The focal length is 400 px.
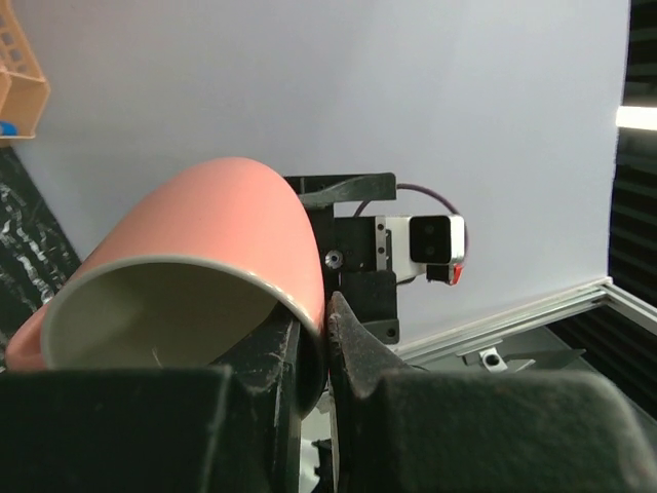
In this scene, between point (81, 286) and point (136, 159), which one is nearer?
point (81, 286)

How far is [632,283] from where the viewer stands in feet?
7.84

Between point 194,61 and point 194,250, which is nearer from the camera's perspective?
point 194,250

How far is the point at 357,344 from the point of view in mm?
92

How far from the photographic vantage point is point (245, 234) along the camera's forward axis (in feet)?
0.37

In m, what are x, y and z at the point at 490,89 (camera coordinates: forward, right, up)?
(0.659, 0.279, 0.263)

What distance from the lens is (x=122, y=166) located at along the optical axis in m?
0.64

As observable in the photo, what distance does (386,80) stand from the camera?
2.085ft

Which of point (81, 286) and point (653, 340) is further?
point (653, 340)

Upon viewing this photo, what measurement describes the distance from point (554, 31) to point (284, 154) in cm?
47.6

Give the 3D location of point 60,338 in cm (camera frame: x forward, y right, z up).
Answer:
(11.2, -7.4, -2.5)

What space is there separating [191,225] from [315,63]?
0.58 m

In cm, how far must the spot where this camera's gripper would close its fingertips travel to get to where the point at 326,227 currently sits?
19.4

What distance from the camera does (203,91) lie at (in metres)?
0.62

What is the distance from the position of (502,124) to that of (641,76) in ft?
6.68

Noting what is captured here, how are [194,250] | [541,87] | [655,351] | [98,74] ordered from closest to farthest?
[194,250]
[98,74]
[541,87]
[655,351]

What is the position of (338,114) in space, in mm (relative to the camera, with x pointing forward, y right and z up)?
(648, 28, 217)

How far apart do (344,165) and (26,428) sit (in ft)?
2.20

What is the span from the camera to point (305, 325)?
0.359 feet

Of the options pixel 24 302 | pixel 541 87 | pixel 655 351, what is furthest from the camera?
pixel 655 351

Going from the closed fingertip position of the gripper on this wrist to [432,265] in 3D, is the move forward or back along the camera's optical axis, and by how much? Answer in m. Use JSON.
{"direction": "forward", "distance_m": 0.205}

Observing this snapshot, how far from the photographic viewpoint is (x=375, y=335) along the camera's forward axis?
1.090 feet

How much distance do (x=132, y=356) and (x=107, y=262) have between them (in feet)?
0.18

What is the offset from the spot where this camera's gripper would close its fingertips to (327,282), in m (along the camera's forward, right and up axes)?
(0.203, 0.008, -0.011)

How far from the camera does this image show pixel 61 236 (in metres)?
0.61

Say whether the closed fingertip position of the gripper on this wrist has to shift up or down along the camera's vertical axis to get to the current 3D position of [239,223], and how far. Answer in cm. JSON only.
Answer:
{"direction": "up", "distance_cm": 2.6}

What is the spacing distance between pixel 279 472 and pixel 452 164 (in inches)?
27.71
